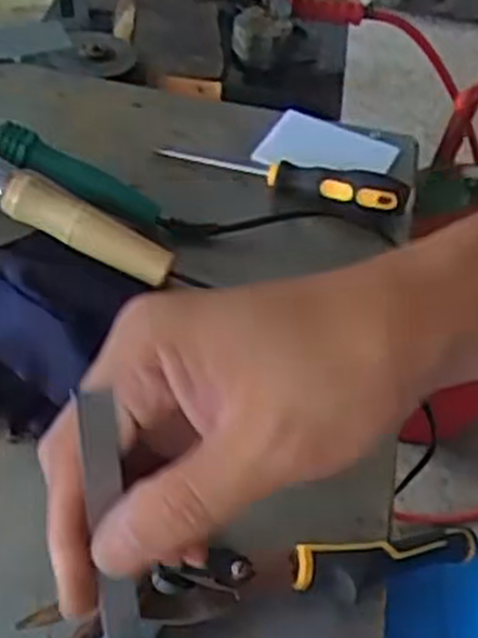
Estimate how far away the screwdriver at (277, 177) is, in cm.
66.0
